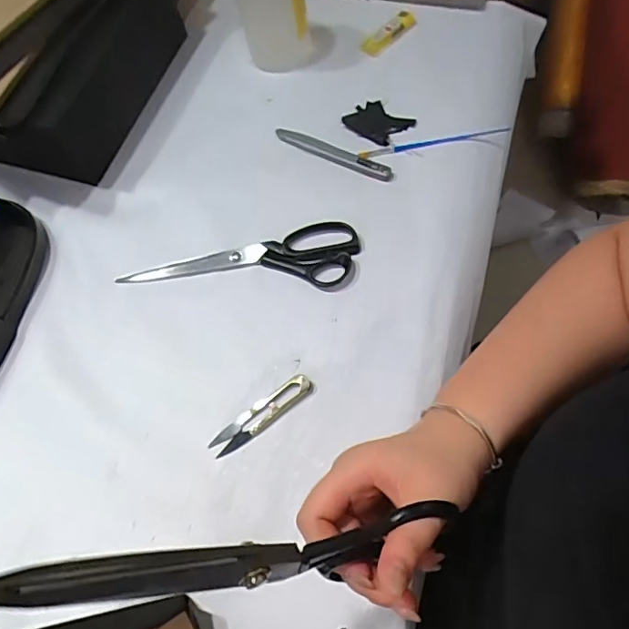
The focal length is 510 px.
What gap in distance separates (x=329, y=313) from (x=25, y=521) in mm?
312

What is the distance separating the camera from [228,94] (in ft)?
2.003

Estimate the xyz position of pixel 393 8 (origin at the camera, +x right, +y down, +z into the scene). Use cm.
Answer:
(10.1, -38.6, 64.5)

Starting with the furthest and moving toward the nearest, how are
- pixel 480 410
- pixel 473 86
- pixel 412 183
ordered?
pixel 473 86 > pixel 412 183 > pixel 480 410

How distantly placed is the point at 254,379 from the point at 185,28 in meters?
0.483

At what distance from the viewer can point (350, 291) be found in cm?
49.7

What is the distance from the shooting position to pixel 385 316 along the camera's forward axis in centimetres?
49.1

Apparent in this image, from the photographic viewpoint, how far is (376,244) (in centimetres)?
51.3

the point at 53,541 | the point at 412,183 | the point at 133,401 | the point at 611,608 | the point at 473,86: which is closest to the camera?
the point at 611,608

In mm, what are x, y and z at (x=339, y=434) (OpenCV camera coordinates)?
(22, 105, 444)

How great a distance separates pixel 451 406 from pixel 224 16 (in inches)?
22.22

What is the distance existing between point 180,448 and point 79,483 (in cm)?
8.8

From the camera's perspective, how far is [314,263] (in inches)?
20.02

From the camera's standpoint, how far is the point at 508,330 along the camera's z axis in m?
0.391

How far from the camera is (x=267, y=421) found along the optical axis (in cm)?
45.3

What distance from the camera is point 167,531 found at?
0.421 meters

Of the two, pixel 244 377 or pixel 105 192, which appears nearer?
pixel 244 377

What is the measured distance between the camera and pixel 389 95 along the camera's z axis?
81.7cm

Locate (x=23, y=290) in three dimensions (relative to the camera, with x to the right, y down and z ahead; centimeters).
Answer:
(-29.8, -2.4, 53.7)

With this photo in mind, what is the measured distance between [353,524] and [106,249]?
1.278 ft

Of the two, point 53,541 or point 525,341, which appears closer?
point 525,341

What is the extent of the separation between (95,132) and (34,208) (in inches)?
4.31

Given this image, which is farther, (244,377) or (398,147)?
(398,147)
